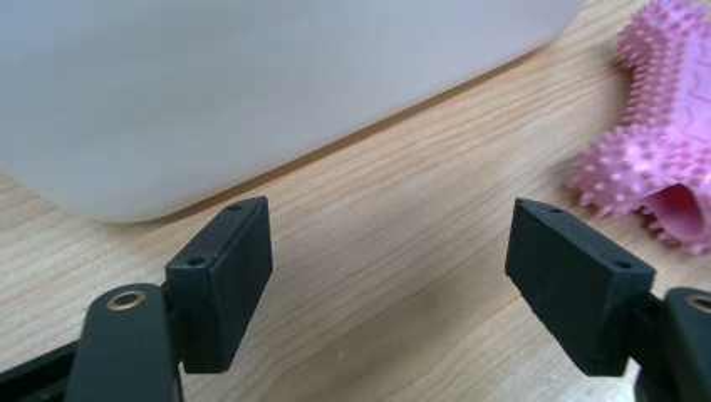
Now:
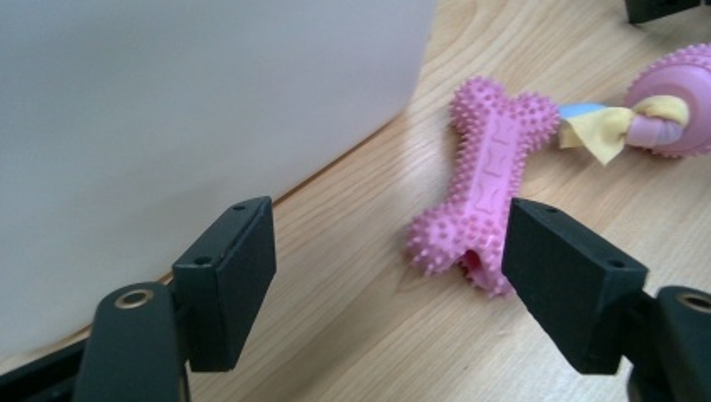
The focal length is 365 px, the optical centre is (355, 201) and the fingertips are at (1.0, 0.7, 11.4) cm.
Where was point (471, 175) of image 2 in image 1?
[673, 97]
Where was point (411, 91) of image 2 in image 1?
[573, 15]
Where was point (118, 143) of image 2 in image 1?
out of view
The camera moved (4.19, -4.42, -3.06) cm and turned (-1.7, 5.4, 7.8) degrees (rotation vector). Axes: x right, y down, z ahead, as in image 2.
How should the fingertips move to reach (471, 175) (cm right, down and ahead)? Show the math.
Match in image 1: (673, 97)
Lens distortion: small
With the camera's turn undone = (673, 97) rotated by (1.7, -5.4, -7.8) degrees = (604, 55)
Disparity in x = 604 - 471 = 133 px
Pixels from centre = 604 - 355 = 249 px
Depth = (focal length × move right - pixels from centre × move ahead) / disparity = (365 × 4.19 - 249 × (-3.06)) / 133 = (1529.35 - (-761.94)) / 133 = 2291.29 / 133 = 17.2 cm
Right of the camera = (x - centre x) × depth / focal length = (471 - 355) × 17.2 / 365 = 5.5 cm
Down from the camera = (y - centre y) × depth / focal length = (175 - 201) × 17.2 / 365 = -1.2 cm
From the fingertips = (right, down, depth) - fingertips = (5.5, -1.2, 17.2) - (1.0, 0.7, 11.4) = (4.5, -1.9, 5.8) cm
If I closed now, would that point be between the fingertips? no
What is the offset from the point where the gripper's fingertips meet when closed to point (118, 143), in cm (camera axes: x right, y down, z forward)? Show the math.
Match in image 1: out of view, so can't triangulate
Estimated depth ≈ 10.1 cm
Right of the camera = (x - centre x) × depth / focal length = (118 - 355) × 10.1 / 365 = -6.6 cm
Down from the camera = (y - centre y) × depth / focal length = (143 - 201) × 10.1 / 365 = -1.6 cm
From the fingertips = (right, down, depth) - fingertips = (-6.6, -1.6, 10.1) - (1.0, 0.7, 11.4) = (-7.6, -2.3, -1.3) cm
If I closed now, would that point be between the fingertips? no
